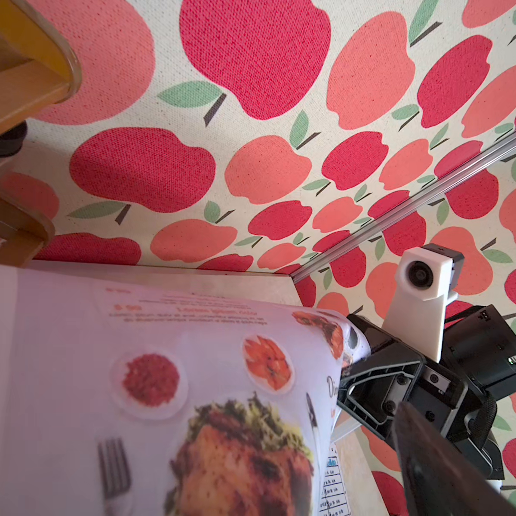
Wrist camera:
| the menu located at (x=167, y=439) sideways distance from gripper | left: 2.8 cm |
